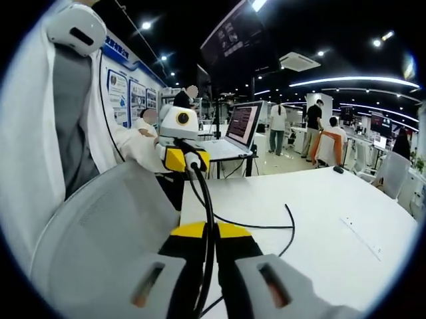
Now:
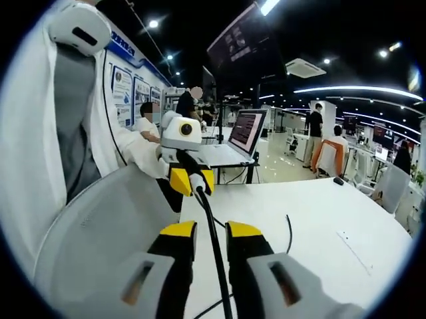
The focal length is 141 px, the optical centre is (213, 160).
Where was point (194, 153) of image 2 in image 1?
[191, 141]
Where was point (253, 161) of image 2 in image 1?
[251, 153]
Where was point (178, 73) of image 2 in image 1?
[172, 73]
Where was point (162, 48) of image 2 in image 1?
[155, 50]
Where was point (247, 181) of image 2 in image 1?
[247, 175]
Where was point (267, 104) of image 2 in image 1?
[264, 99]
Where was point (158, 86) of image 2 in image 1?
[154, 88]
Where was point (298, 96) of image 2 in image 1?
[294, 89]
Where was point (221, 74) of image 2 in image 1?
[216, 70]
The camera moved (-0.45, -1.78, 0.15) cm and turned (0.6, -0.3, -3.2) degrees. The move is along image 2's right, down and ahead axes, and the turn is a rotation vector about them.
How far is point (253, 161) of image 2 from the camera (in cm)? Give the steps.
Match in image 1: (251, 153)
Lens distortion: small
Corrected for the turn = (251, 153) rotated by (-0.6, 0.3, 3.2) degrees = (252, 157)
Disparity in y = 157 - 161 = -4 px, too small to triangulate
Depth ≈ 62.0 cm
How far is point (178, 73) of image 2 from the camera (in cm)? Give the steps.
Match in image 1: (172, 73)
Lens distortion: too large to triangulate
Depth ≈ 395.7 cm
